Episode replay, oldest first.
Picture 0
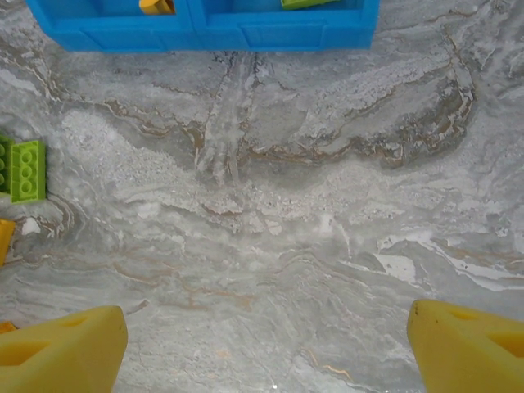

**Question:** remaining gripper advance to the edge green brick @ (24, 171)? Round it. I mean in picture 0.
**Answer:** 24 cm

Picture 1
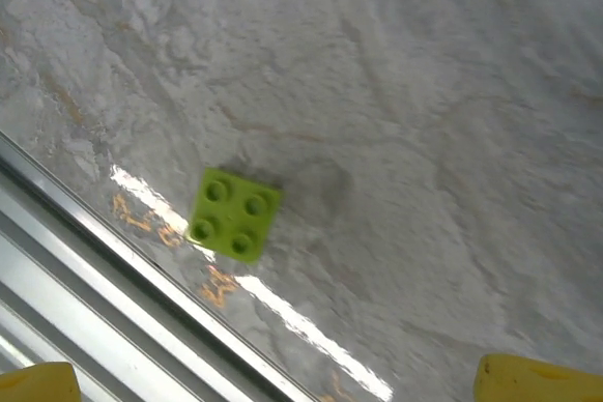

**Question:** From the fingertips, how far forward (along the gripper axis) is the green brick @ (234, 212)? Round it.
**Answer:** 8 cm

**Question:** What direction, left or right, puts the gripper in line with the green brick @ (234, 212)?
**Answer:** left

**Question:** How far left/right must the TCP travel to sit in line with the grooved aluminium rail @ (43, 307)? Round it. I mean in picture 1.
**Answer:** left: 11 cm

